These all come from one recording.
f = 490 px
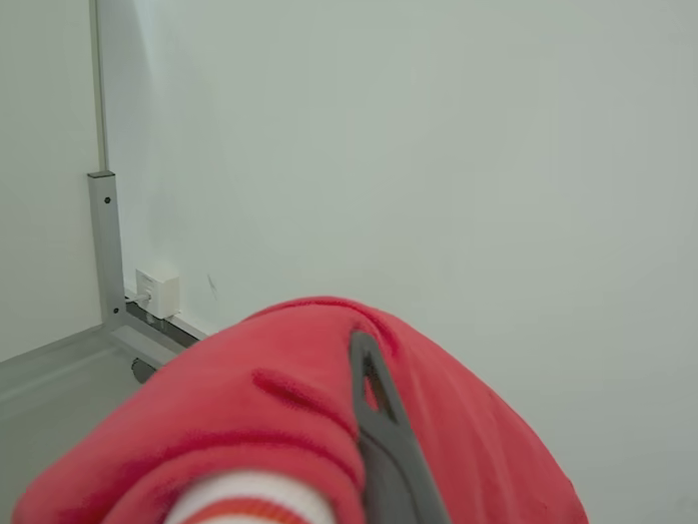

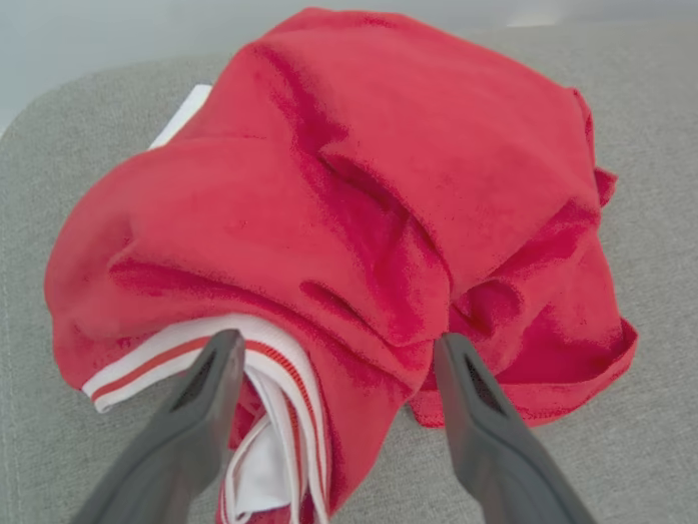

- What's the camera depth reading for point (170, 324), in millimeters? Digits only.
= 141
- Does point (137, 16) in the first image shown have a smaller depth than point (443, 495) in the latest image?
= No
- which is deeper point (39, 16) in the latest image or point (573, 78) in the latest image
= point (39, 16) in the latest image
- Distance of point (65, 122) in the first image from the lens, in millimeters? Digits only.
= 787
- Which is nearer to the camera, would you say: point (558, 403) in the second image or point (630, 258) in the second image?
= point (558, 403) in the second image
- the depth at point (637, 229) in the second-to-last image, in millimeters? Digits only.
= 518
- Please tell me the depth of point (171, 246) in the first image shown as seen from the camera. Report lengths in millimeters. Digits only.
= 996
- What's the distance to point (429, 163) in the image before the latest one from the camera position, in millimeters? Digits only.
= 638
